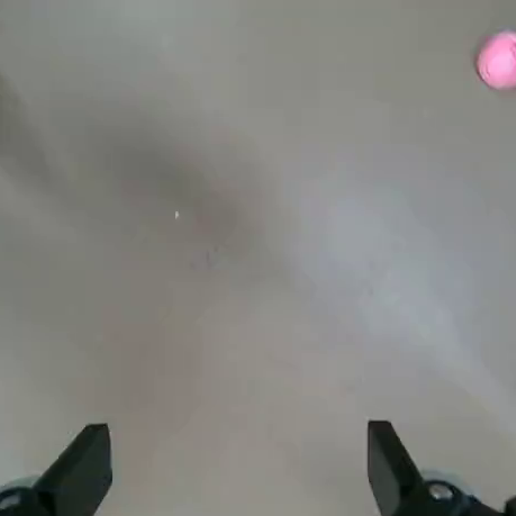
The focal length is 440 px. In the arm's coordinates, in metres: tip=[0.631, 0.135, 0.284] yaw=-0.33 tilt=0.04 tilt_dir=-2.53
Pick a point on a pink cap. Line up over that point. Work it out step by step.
Pink cap: at (503, 59)
Going straight down, the gripper lands at: (266, 285)
Gap right in the picture ≈ 0.210 m
Gap up in the picture ≈ 0.204 m
Picture right, in the arm's axes = (cos(yaw), sin(yaw)) = (cos(-0.33), sin(-0.33)) = (0.946, -0.324)
Picture up, in the arm's axes = (-sin(yaw), cos(yaw)) = (0.324, 0.946)
Move = gap right × picture right + gap up × picture up = 0.210 × (0.946, -0.324) + 0.204 × (0.324, 0.946) = (0.265, 0.125) m
Target = tip + move = (0.631, 0.135) + (0.265, 0.125) = (0.896, 0.260) m
Distance to move = √(0.265² + 0.125²) = 0.293 m
Lined up already (within 0.02 m)? 0.293 ≥ 0.02, so no
